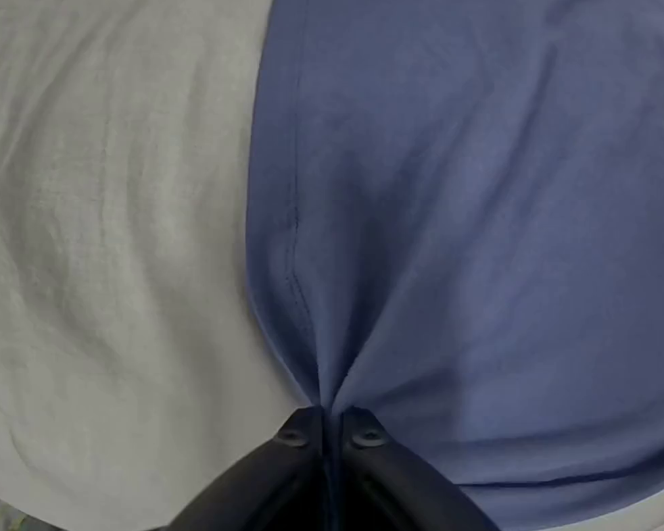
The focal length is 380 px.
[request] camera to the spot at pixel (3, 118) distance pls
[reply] About 6.1 inches.
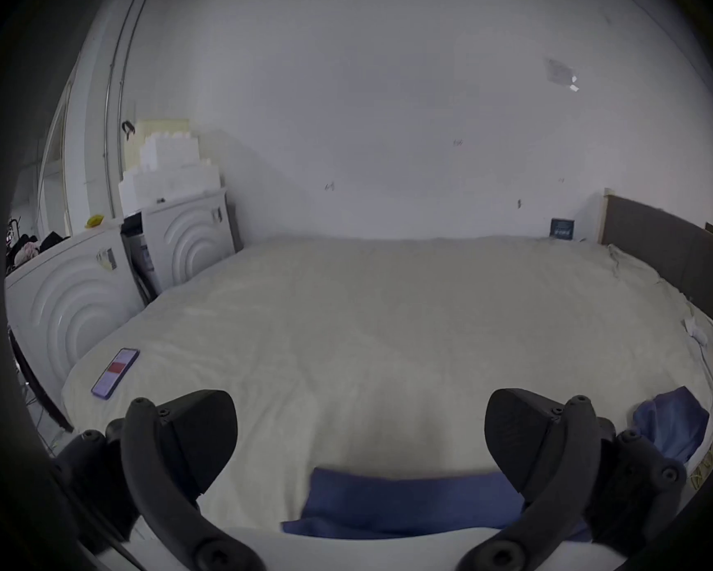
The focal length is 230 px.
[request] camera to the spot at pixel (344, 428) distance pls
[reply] About 10.9 inches.
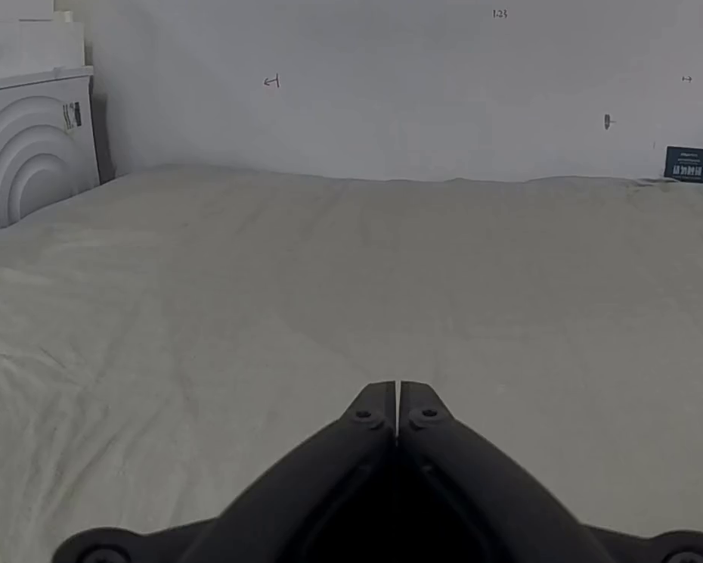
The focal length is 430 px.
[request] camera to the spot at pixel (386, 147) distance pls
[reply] About 45.4 inches.
